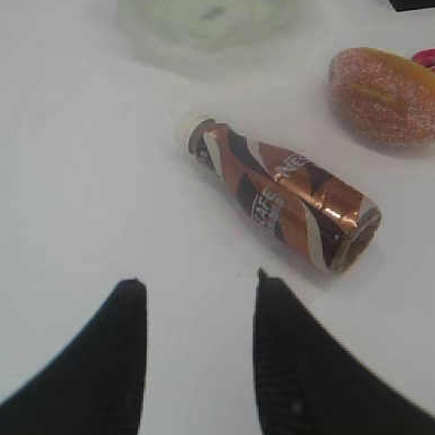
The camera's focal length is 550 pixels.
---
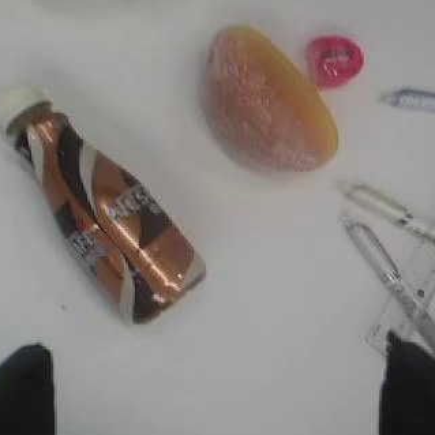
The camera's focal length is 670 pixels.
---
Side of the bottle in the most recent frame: left.
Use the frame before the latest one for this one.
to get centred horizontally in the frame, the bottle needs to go left.
